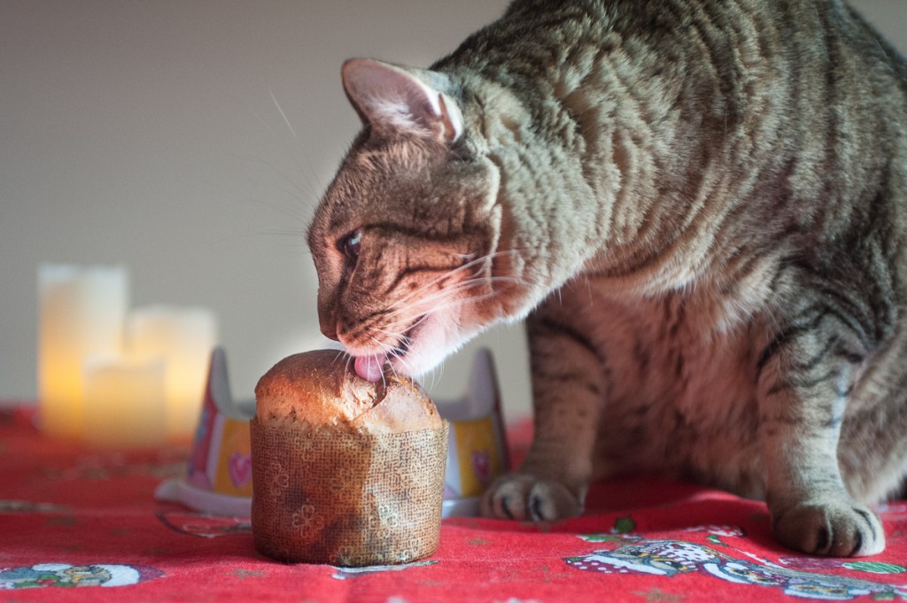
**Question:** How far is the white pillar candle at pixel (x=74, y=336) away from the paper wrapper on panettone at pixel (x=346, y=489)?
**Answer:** I'd say 50.2 cm.

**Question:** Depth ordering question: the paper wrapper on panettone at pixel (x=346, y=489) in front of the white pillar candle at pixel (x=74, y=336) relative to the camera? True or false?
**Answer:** true

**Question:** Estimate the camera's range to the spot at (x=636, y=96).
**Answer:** The depth is 60.5 cm.

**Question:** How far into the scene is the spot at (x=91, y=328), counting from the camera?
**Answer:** Roughly 98.6 cm.

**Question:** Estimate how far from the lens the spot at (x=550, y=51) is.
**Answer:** Estimated at 61.3 cm.

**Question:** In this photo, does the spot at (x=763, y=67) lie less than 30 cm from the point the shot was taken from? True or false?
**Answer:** false

